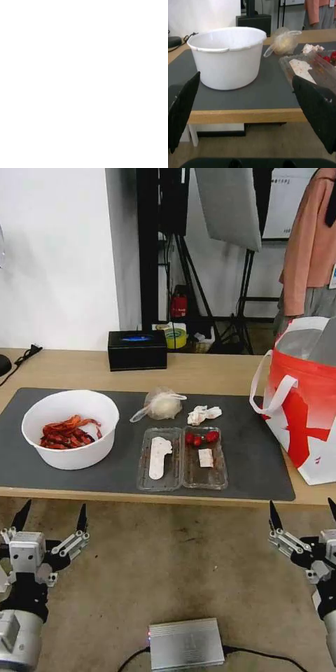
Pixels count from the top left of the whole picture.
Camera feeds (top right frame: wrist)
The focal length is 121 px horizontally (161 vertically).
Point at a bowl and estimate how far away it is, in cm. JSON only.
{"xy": [228, 57], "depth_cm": 28.1}
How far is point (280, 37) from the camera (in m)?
0.493
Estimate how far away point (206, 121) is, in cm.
27.7
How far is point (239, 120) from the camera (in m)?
0.271
